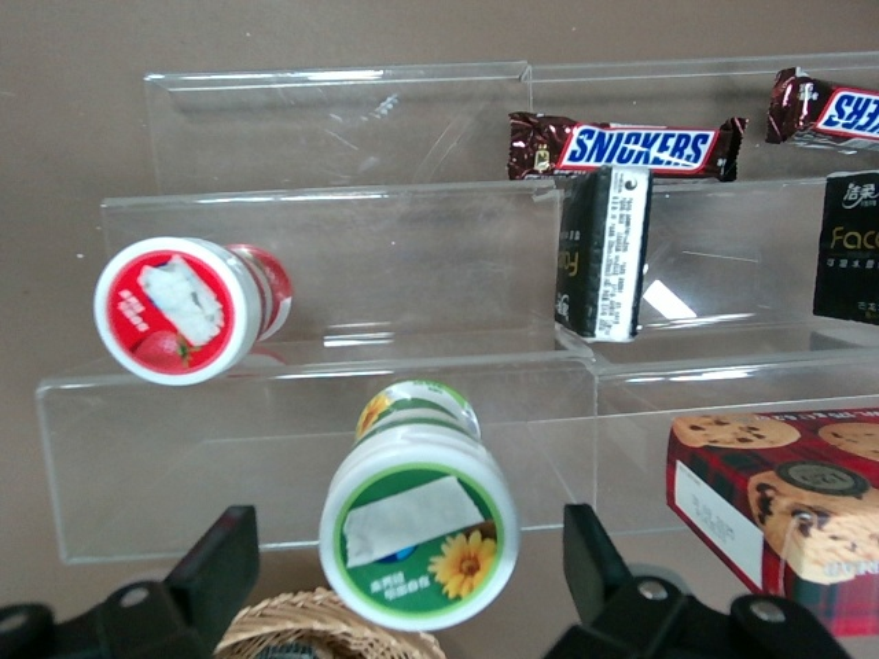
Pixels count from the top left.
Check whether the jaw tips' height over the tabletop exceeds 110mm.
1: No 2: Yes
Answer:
2
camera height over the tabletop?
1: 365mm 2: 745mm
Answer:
1
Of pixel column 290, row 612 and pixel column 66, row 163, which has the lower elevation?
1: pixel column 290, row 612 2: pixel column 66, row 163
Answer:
2
